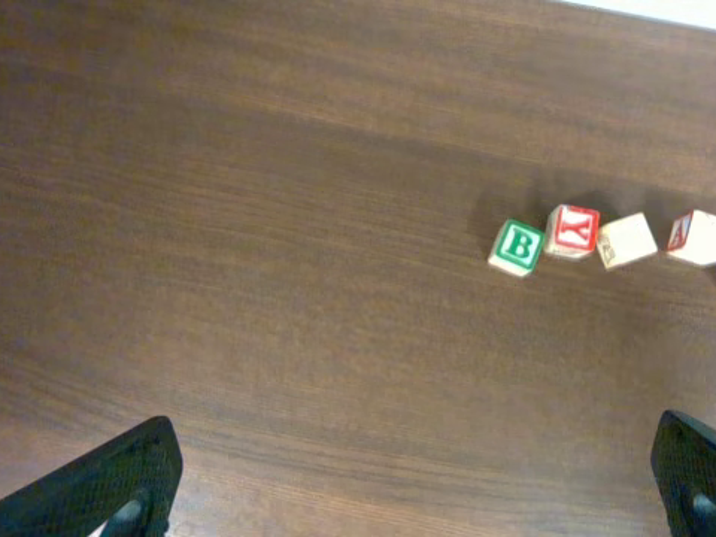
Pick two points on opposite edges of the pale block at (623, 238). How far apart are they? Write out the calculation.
True size: about 3.0 cm
Edges: (617, 221), (632, 260)
Size in the image = sqrt((632 - 617)^2 + (260 - 221)^2) = 42 px
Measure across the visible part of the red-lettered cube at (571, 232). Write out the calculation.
True size: about 3.6 cm
Edges: (546, 227), (596, 237)
Size in the image = sqrt((596 - 546)^2 + (237 - 227)^2) = 51 px
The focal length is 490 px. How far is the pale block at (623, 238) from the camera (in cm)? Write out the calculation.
Depth = focal length * true size / size in the image = 490 * 3.0 / 42 = 35.0 cm
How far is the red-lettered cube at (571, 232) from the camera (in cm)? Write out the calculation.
Depth = focal length * true size / size in the image = 490 * 3.6 / 51 = 34.6 cm
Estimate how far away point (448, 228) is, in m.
0.383
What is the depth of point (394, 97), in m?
0.400
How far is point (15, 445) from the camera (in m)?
0.355
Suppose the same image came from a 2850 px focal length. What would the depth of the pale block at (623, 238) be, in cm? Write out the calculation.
Depth = focal length * true size / size in the image = 2850 * 3.0 / 42 = 203.6 cm
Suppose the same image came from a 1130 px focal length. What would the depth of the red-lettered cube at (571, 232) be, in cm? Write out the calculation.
Depth = focal length * true size / size in the image = 1130 * 3.6 / 51 = 79.8 cm
